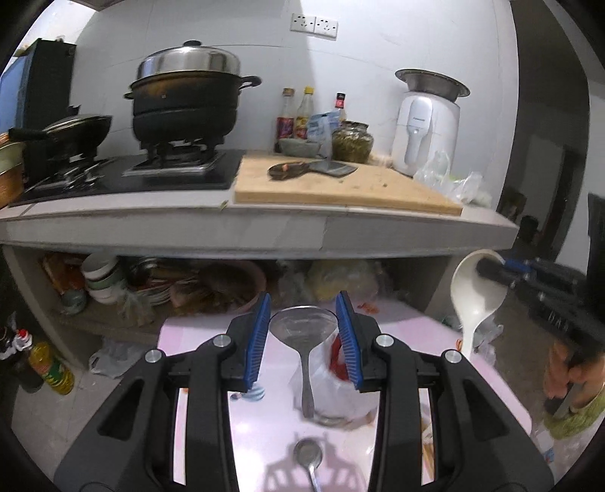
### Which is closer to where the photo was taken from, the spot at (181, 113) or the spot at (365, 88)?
The spot at (181, 113)

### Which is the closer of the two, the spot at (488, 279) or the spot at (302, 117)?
The spot at (488, 279)

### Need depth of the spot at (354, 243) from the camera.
36.6cm

